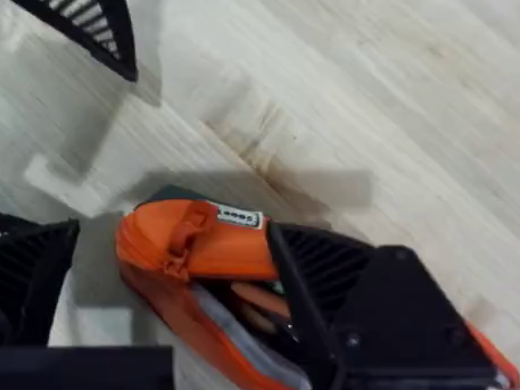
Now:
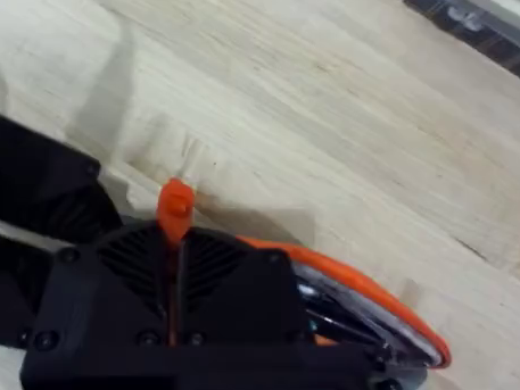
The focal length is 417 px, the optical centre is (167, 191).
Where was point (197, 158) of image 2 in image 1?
[276, 129]
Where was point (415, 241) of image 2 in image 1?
[500, 259]
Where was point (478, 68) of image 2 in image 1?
out of view
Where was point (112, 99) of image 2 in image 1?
[199, 54]
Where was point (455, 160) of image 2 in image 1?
out of view
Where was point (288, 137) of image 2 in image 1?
[380, 122]
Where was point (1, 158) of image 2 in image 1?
moved
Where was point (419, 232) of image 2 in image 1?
[506, 250]
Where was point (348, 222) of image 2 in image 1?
[427, 224]
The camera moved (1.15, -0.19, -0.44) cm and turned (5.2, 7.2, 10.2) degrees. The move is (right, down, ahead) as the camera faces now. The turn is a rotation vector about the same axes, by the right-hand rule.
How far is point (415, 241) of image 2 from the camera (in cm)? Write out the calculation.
Match in image 1: (500, 259)
Lens distortion: small
Without the rotation = (500, 259) rotated by (-5.2, -7.2, -10.2) degrees = (434, 239)
Shift in x = 434 − 415 = 19 px
Pixels from centre = 434 − 167 = 267 px
Depth = (focal length × move right − pixels from centre × move ahead) / shift = (417 × 1.15 − 267 × (-0.44)) / 19 = (479.55 − (-117.48)) / 19 = 597.03 / 19 = 31.4 cm
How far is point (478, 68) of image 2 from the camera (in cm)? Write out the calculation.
Match in image 1: out of view, so can't triangulate
Depth ≈ 32.7 cm
